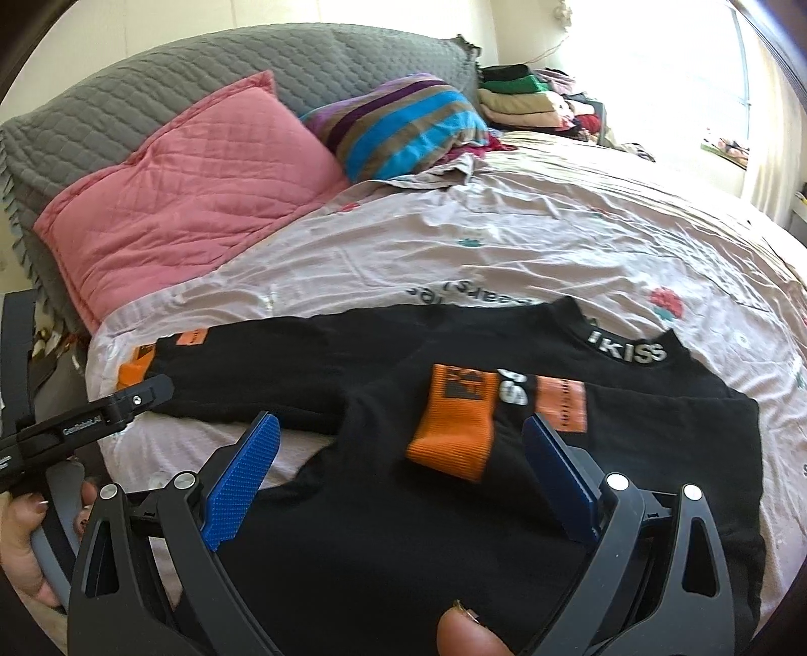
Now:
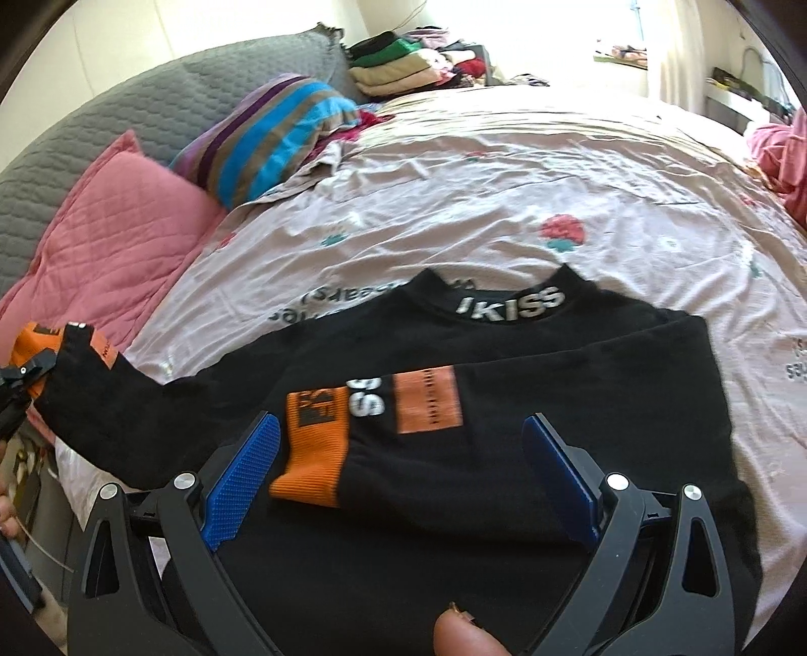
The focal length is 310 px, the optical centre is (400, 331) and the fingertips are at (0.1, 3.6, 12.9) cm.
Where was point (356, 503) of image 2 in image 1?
[496, 481]
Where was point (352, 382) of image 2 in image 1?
[503, 371]
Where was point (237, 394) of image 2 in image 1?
[365, 350]
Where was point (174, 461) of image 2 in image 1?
[270, 393]
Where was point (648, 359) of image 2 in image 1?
[717, 421]
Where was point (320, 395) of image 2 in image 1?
[470, 374]
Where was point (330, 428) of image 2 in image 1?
[477, 405]
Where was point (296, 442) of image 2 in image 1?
[437, 411]
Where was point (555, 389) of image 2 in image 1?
[652, 424]
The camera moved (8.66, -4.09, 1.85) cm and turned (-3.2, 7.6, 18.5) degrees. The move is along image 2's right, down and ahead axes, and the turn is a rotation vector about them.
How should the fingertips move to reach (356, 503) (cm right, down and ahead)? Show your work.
In image 1: (496, 481)
Lens distortion: too large to triangulate
Depth by eye ≈ 15.9 cm
Right of the camera ≈ -2.6 cm
Down from the camera ≈ 10.0 cm
From the fingertips = (right, down, depth) − fingertips = (-2.6, 10.0, 15.9) − (0.1, 3.6, 12.9) = (-2.7, 6.4, 3.0) cm
Between the fingers? no
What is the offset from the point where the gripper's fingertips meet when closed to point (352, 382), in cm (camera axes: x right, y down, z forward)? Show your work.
In image 1: (503, 371)
Lens distortion: small
Without the rotation = (503, 371) rotated by (3.2, -7.6, -18.5) degrees = (464, 326)
Parallax in x = 464 − 352 = 112 px
Pixels from centre = 464 − 400 = 64 px
Depth = (focal length × move right − pixels from centre × move ahead) / parallax = (310 × 8.66 − 64 × 1.85) / 112 = (2684.6 − 118.4) / 112 = 2566.2 / 112 = 22.9 cm
Right of the camera = (x − centre x) × depth / focal length = (352 − 400) × 22.9 / 310 = -3.5 cm
Down from the camera = (y − centre y) × depth / focal length = (382 − 331) × 22.9 / 310 = 3.8 cm
From the fingertips = (right, down, depth) − fingertips = (-3.5, 3.8, 22.9) − (0.1, 3.6, 12.9) = (-3.6, 0.2, 10.0) cm
Between the fingers? no
